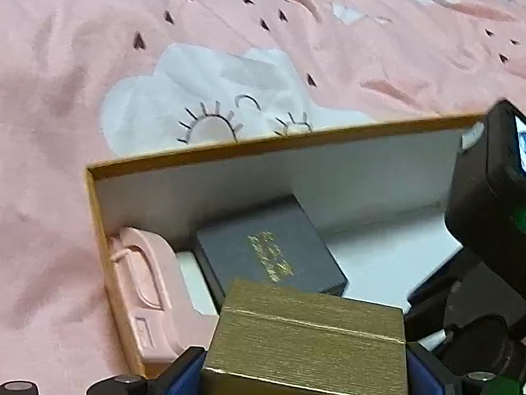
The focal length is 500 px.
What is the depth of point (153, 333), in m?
0.236
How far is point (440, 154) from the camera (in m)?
0.368
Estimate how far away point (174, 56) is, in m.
0.370
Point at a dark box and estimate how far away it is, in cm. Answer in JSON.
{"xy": [273, 243], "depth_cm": 31.1}
